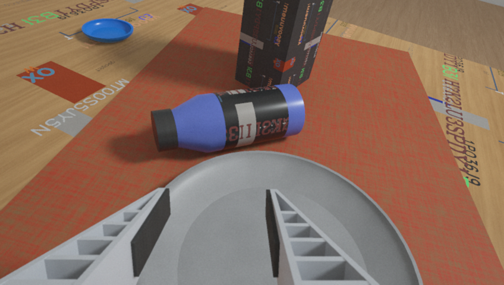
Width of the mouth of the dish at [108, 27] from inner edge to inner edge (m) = 0.05
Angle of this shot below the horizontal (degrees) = 42
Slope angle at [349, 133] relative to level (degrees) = 0
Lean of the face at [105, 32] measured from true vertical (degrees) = 90
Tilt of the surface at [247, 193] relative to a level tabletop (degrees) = 0
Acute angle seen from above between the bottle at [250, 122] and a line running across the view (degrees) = 24
